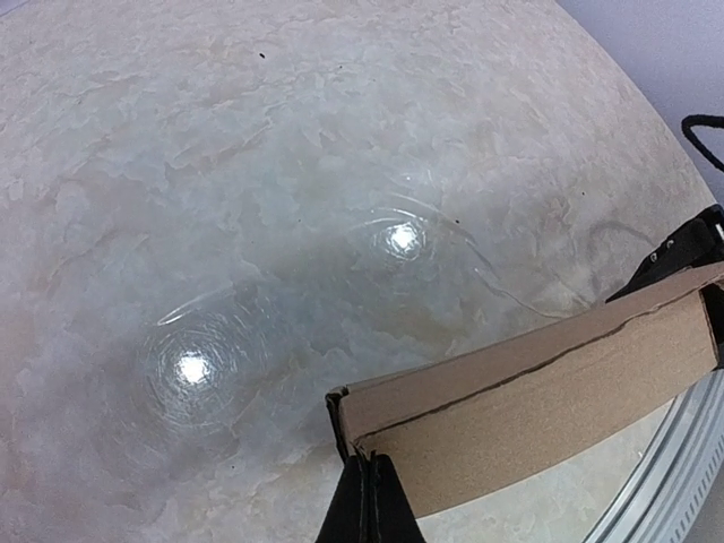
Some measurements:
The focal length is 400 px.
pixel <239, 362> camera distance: 21 cm.
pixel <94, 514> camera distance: 15 cm.
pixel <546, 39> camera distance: 43 cm.
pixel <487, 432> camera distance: 12 cm.
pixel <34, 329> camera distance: 18 cm.
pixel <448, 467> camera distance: 12 cm.
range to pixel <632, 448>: 26 cm.
